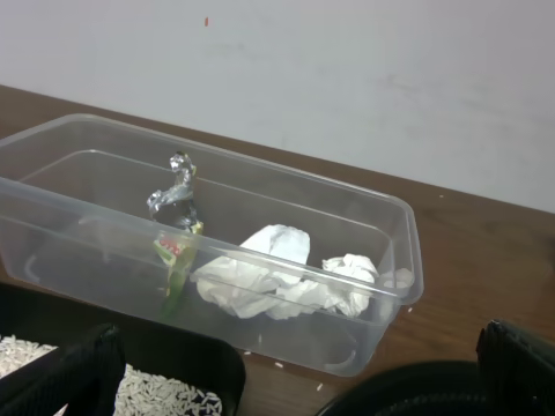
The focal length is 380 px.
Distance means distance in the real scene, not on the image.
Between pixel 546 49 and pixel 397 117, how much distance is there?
8.56 inches

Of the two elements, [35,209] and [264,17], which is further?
[264,17]

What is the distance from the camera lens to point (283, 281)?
23.3 cm

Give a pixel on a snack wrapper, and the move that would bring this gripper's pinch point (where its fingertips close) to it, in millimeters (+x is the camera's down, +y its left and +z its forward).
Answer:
(174, 249), offset (-8, 70, 144)

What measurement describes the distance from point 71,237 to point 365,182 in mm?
424

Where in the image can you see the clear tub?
[393, 249]

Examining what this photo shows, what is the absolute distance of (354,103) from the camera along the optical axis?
1.869 feet

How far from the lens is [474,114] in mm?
547

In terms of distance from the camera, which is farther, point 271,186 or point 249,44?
point 249,44

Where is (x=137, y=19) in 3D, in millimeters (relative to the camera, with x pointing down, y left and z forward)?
(-280, 207, 567)

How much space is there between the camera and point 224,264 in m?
0.24

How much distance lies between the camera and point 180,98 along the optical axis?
613 mm

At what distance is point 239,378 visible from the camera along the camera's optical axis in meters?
0.24

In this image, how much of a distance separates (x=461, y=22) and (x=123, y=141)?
0.46m

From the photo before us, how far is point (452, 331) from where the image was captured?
0.34m

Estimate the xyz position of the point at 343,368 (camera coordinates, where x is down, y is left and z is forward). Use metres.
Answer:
(0.117, -0.049, 0.270)

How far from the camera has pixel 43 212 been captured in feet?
0.83

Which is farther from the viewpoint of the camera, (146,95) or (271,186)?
(146,95)

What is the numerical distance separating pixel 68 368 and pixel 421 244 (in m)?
0.44
